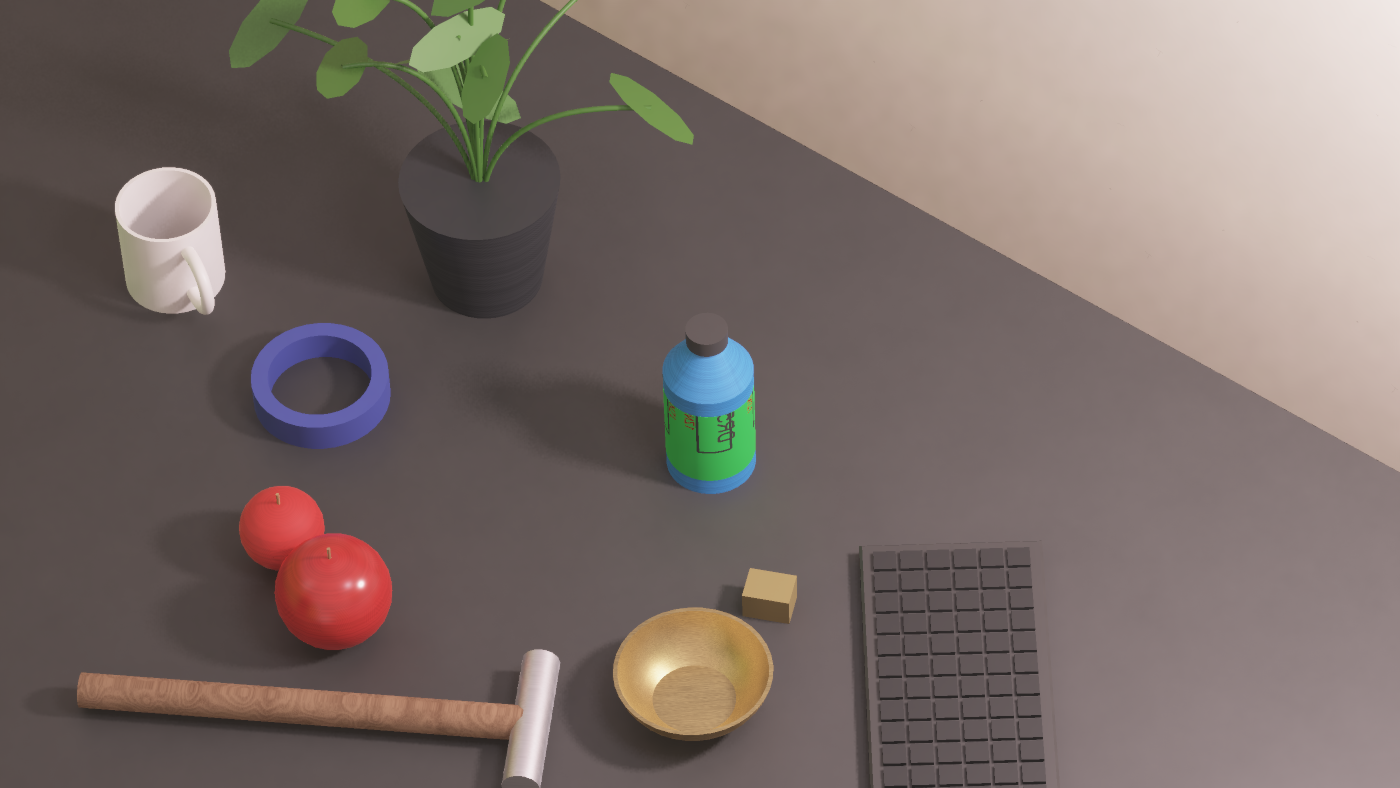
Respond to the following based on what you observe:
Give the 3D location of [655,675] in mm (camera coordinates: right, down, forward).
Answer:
(-31, 197, 3941)

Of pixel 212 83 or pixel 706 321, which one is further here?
pixel 212 83

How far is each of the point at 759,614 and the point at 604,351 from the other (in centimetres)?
27.6

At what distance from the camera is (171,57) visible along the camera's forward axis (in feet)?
14.27

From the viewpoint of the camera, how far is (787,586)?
3.97 metres

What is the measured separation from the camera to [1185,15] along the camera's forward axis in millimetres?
4156

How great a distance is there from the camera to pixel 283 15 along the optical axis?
4.08m

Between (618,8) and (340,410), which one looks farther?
(618,8)

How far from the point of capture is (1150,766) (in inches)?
153.07

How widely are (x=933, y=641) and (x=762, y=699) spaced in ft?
0.45

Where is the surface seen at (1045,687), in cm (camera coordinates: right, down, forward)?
(24.0, 20.4, 391.7)

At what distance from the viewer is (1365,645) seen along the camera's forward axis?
395.1cm

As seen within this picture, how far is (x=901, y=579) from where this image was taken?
3978 mm

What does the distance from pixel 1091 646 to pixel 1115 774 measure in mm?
112

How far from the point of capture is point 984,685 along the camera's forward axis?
12.846 ft

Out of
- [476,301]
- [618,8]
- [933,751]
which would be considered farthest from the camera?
[618,8]

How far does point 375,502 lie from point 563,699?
227mm
